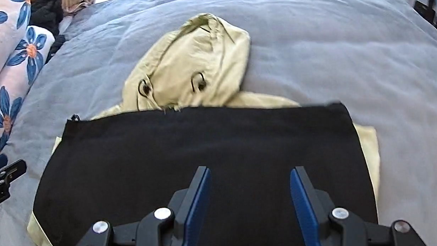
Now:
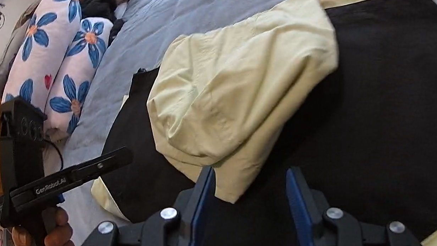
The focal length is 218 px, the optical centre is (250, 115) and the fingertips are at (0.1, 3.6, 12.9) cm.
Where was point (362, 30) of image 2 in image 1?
[274, 139]
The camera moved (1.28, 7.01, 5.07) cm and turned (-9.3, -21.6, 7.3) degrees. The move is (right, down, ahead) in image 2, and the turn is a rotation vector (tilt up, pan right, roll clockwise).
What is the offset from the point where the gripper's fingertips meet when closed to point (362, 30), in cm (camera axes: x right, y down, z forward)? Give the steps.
Same point in image 1: (274, 139)
Lens distortion: too large to triangulate
Depth by eye ≈ 20.5 cm
Right of the camera ≈ 12.5 cm
Down from the camera ≈ -9.4 cm
From the fingertips = (right, down, depth) − fingertips = (12.5, -9.4, 20.5) − (0.1, 3.6, 12.9) = (12.4, -13.0, 7.6) cm
If I closed now, would that point be between the fingertips? no
